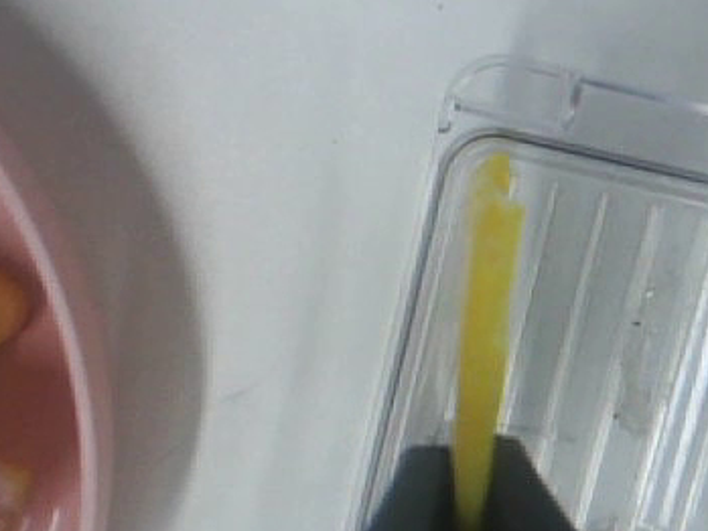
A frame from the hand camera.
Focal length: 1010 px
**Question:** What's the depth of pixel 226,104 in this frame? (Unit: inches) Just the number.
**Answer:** 8.4

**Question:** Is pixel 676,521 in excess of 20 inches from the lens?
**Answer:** No

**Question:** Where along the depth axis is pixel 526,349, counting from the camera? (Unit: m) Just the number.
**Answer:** 0.218

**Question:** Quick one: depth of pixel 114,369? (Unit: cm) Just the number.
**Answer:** 22.6

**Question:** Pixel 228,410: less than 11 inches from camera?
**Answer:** Yes

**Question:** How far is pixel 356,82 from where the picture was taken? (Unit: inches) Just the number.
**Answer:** 8.2

